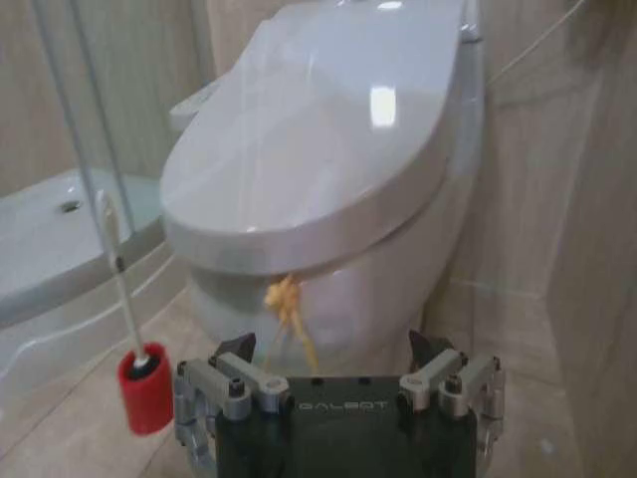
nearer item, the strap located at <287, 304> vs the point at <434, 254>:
the strap located at <287, 304>
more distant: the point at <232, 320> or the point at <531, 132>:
the point at <531, 132>
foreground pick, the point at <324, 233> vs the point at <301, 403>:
the point at <301, 403>
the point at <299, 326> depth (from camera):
11.7 inches
